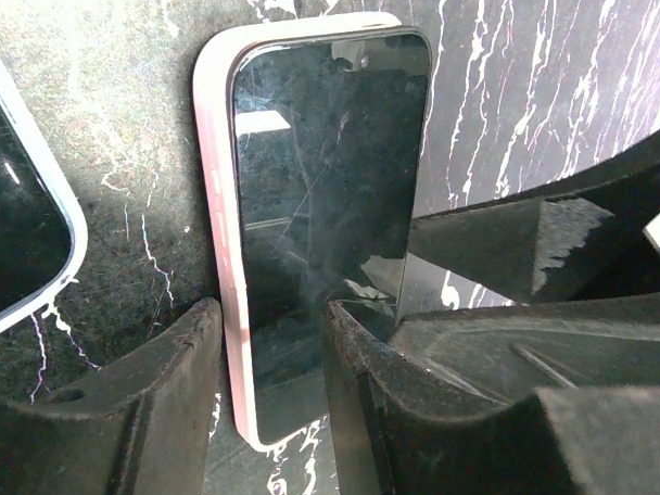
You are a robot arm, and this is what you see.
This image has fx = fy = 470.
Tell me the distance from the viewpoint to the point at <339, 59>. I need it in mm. Estimated at 126 millimeters.
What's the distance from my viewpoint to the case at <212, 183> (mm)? 121 millimeters or so.
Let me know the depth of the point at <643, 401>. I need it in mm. Depth: 36 millimeters.
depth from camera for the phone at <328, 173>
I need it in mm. It's 138 millimeters away.
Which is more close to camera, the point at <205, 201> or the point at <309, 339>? The point at <205, 201>, I think.
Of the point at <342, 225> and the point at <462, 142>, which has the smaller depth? The point at <342, 225>, by the look of it.
